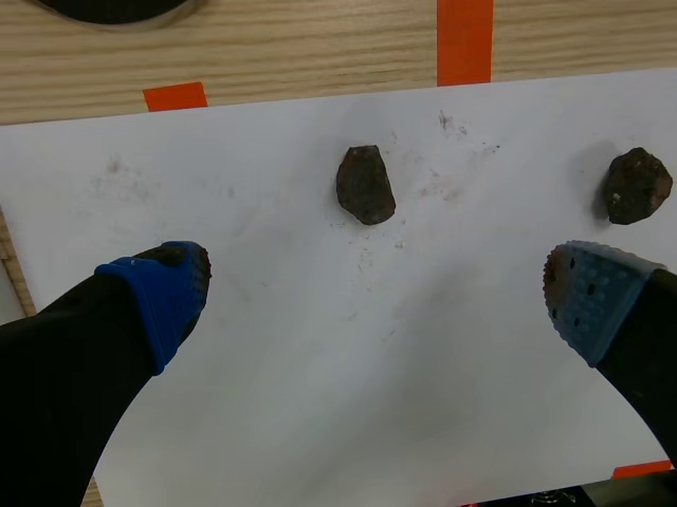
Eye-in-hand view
In this image, the depth of the white paper @ (316, 369) is roughly eighteen centimetres.
As the crow flies, the spot at pixel (543, 390) to the white paper @ (316, 369) is eleven centimetres.
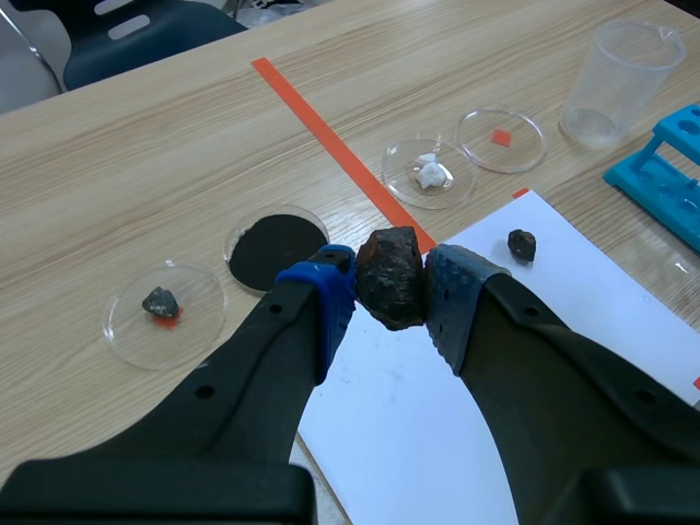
In this image, the depth of the spot at pixel (653, 373) is roughly thirty-two centimetres.
As the crow flies, the white paper @ (438, 406) to the spot at pixel (335, 387) is seven centimetres.
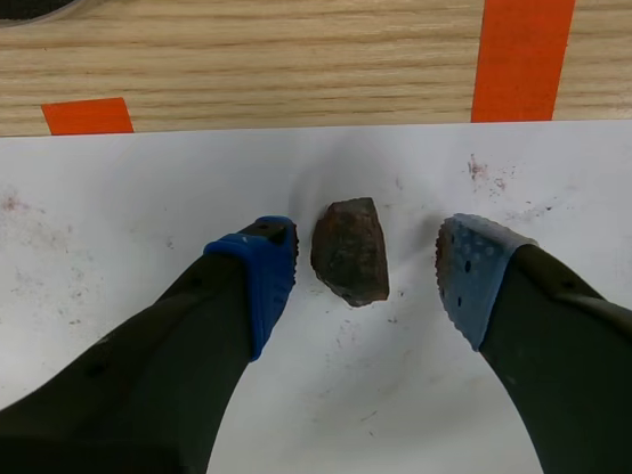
In this image, the depth of the white paper sheet @ (301, 434) is roughly sixteen centimetres.
As the crow flies, the white paper sheet @ (301, 434) to the spot at pixel (89, 276) is nine centimetres.
